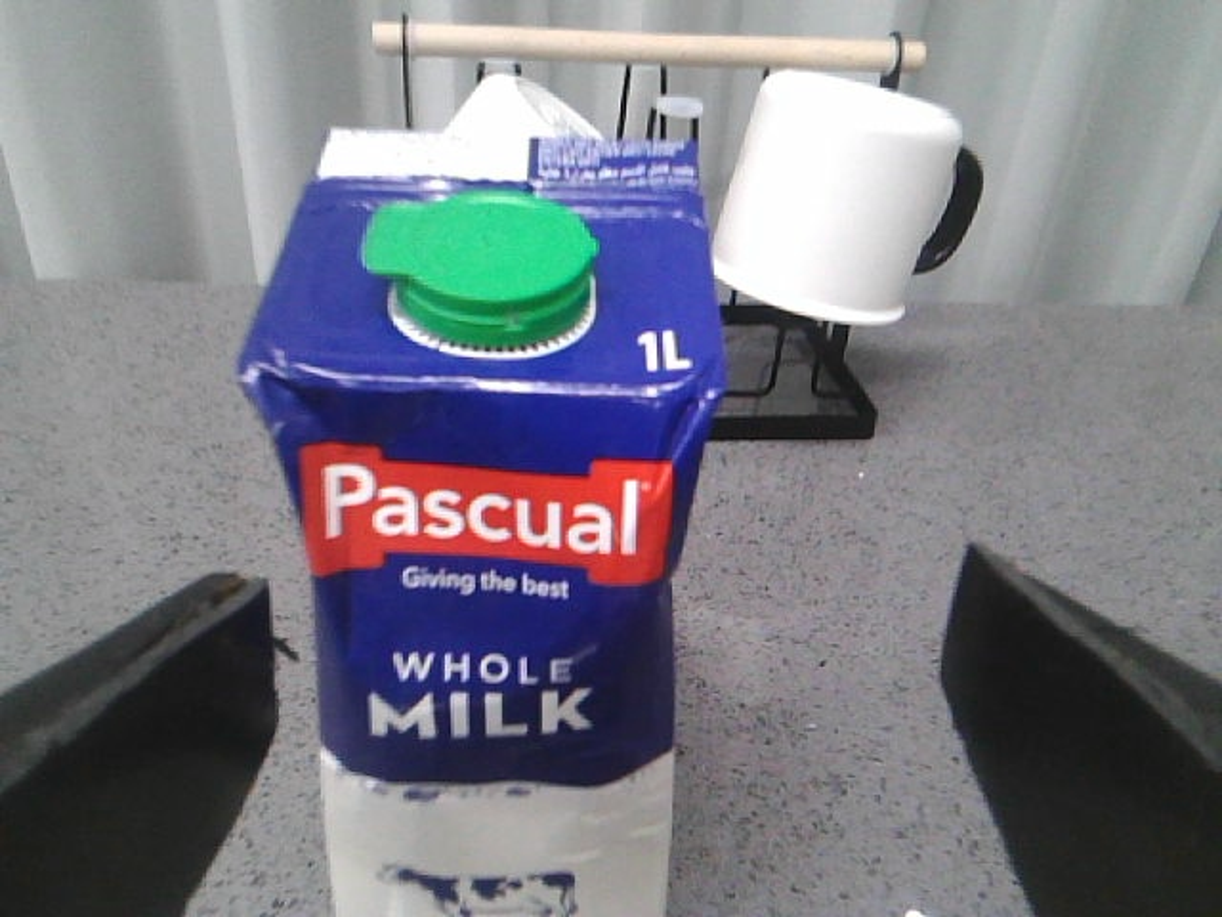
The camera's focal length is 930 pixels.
Listing them left to right as the camera sees them, which should I name first, the cup located at <854, 186> or the green cap located at <485, 266>? Answer: The green cap
If you widened the canvas to add room next to the cup located at <854, 186> on the side away from the green cap located at <485, 266>, which edge would you extend, left or right? Answer: Right
If the green cap located at <485, 266> were set centered on the cup located at <854, 186>, would some of the cup located at <854, 186> still show around it when seen from above? Answer: Yes
For a close-range photo scan at the same distance, which of the cup located at <854, 186> or the green cap located at <485, 266> would take more shots to cover completely? Answer: The cup
